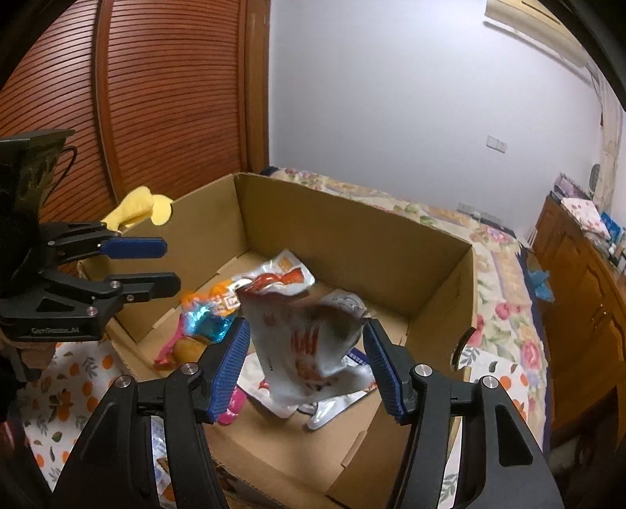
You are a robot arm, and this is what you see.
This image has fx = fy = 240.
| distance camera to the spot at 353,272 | 28.3cm. |
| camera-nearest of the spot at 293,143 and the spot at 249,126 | The spot at 249,126. |
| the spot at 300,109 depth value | 177.4cm. |
